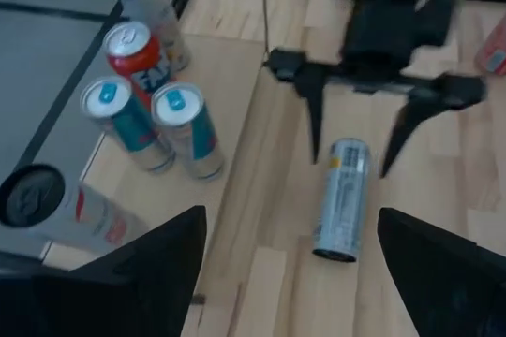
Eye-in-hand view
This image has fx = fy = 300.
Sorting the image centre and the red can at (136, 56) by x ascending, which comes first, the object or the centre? The object.
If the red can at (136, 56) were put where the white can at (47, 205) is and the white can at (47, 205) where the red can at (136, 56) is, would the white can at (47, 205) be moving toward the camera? No.
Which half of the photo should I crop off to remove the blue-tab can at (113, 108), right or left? Left.
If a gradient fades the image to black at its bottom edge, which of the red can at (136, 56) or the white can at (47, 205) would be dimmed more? The white can.
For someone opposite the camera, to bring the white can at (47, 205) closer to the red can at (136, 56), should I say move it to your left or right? Left.
